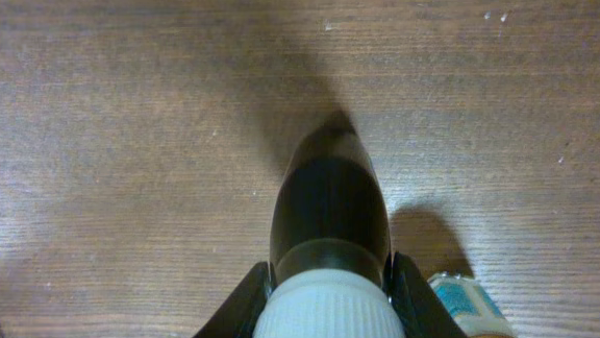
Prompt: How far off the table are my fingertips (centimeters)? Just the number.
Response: 7.1

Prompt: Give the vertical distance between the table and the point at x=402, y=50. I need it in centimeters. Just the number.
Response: 0.0

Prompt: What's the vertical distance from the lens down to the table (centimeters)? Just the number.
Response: 15.2

